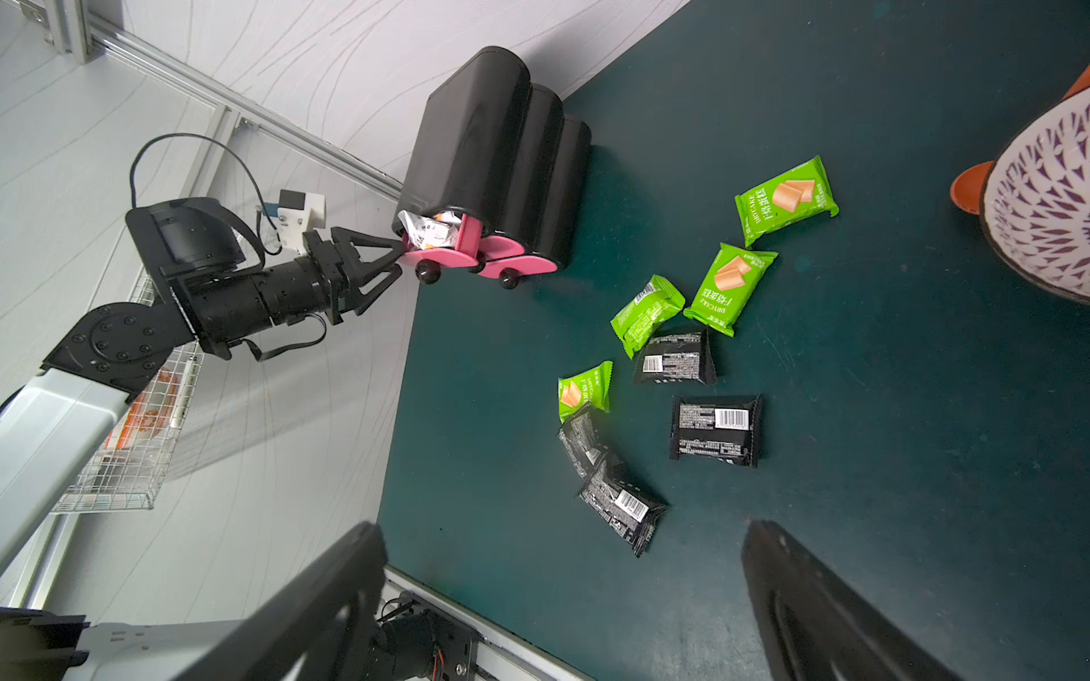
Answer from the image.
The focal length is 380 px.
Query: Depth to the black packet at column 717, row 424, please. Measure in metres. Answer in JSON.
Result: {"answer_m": 0.32}
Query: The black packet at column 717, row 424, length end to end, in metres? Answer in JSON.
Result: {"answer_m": 0.07}
